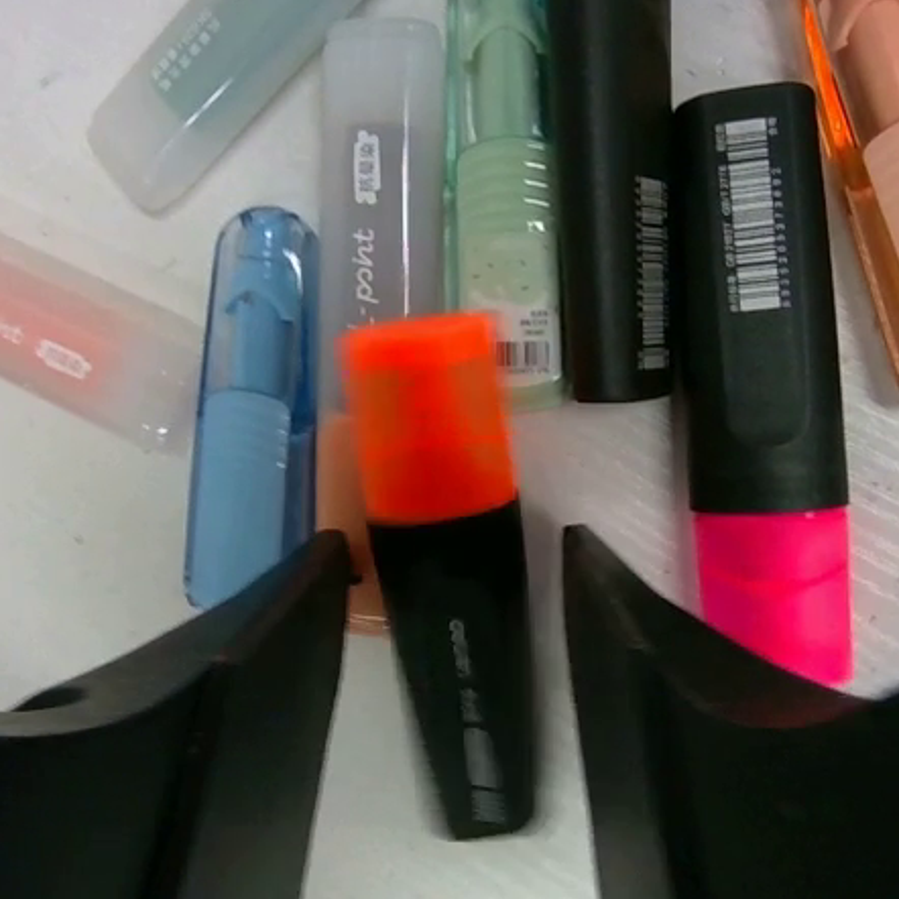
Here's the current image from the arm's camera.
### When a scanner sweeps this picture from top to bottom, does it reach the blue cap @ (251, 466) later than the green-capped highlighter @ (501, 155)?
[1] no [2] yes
2

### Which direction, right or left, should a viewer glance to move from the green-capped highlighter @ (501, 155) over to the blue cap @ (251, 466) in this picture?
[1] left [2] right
1

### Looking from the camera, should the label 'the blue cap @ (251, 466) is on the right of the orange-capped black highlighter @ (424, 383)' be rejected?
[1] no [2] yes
2

